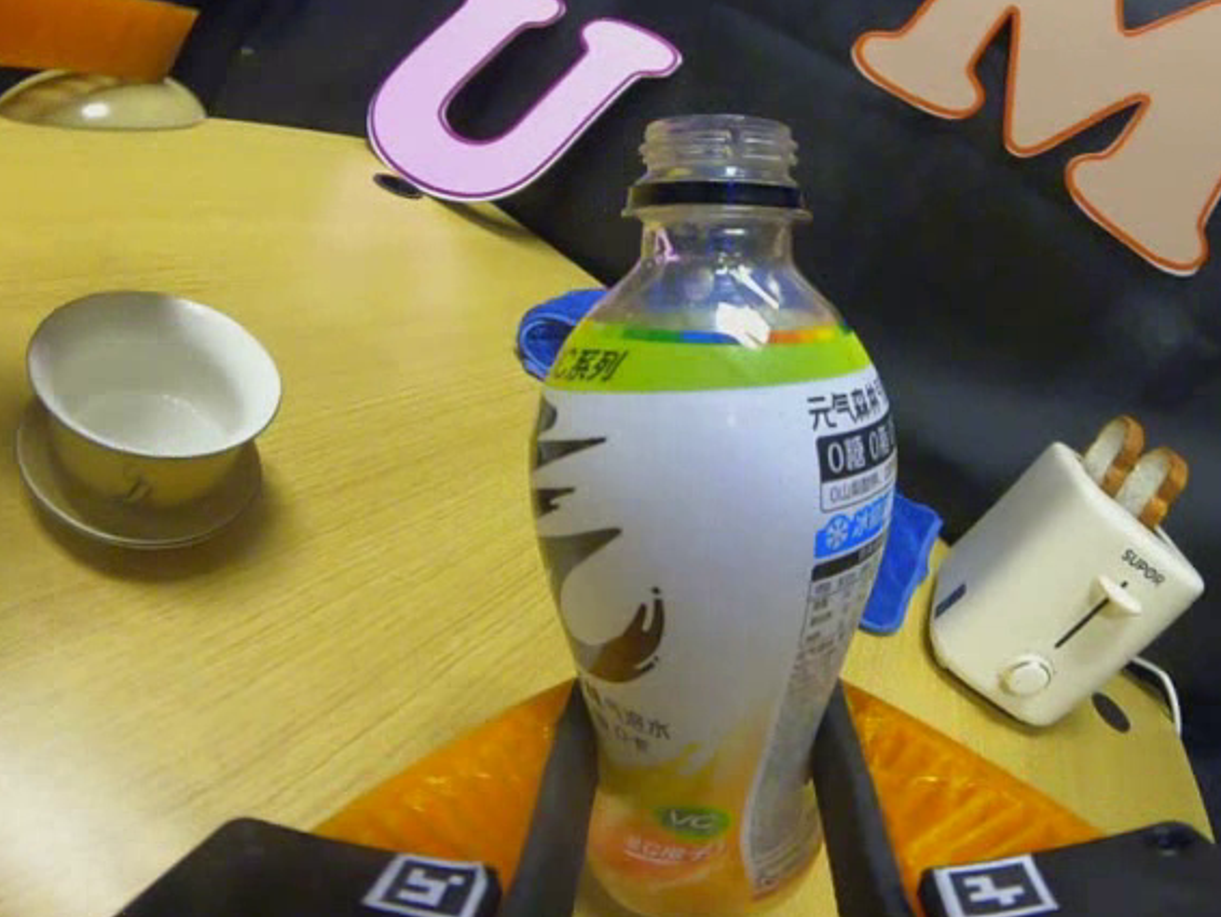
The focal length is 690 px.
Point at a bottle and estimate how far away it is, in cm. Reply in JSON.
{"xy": [715, 467], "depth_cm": 9.1}
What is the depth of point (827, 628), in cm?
10.3
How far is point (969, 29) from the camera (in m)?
0.524
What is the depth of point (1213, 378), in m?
0.565
